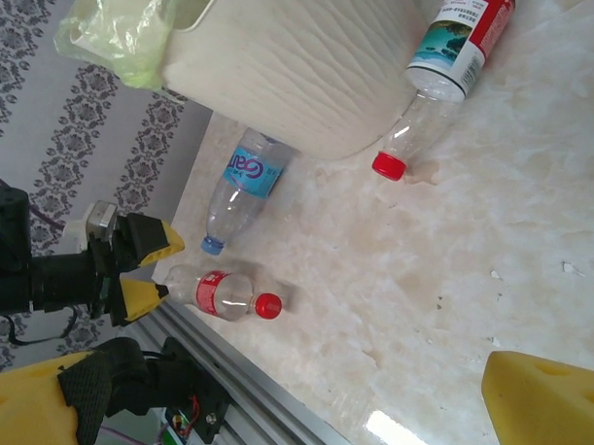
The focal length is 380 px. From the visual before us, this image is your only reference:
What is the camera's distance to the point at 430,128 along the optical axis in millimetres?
404

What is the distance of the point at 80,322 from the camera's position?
755 mm

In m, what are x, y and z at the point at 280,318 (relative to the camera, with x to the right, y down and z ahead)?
(-0.021, 0.120, 0.479)

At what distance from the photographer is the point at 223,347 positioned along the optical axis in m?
0.550

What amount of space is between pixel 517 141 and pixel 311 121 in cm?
19.7

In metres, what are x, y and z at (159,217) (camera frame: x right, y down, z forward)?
(-0.297, -0.011, 0.824)

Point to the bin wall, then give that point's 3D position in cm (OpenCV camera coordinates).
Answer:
(303, 77), at (0.6, -13.7, 36.2)

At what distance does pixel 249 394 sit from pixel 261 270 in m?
0.162

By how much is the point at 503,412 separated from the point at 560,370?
1.6 cm

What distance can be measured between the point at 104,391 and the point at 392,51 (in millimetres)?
377

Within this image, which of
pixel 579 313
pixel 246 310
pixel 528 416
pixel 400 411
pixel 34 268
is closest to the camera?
pixel 528 416

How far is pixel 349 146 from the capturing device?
0.456 metres

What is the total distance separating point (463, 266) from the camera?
1.110 feet

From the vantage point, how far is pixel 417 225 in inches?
15.02

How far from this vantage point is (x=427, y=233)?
37.1 centimetres

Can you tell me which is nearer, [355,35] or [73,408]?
[73,408]

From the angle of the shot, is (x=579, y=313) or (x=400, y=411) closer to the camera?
(x=579, y=313)

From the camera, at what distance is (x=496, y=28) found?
348 mm
